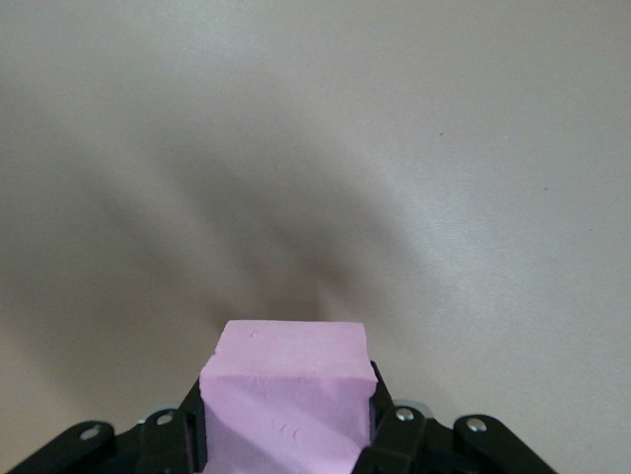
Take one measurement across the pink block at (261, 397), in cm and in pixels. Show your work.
True span ≈ 5.6 cm
Edges: (202, 397), (369, 397)
Span in the image = 369 - 202 = 167 px
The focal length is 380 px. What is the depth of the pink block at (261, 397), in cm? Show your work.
Depth = focal length * true span / span in the image = 380 * 5.6 / 167 = 12.7 cm
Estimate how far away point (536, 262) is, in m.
0.24
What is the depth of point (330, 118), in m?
0.25
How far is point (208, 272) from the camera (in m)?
0.27
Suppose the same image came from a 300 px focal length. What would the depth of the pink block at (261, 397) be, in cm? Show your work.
Depth = focal length * true span / span in the image = 300 * 5.6 / 167 = 10.1 cm
